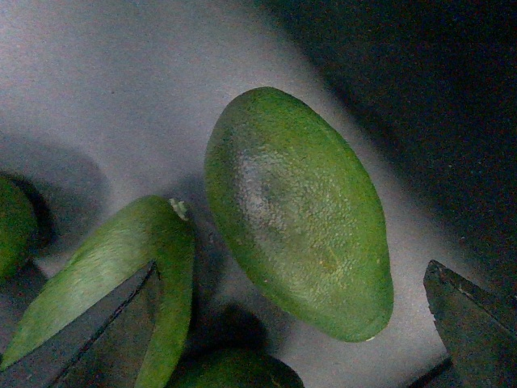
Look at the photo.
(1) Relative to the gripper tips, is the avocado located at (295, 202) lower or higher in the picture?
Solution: Higher.
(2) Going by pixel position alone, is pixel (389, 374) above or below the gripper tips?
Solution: Below.
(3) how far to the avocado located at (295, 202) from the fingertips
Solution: Approx. 25 millimeters.
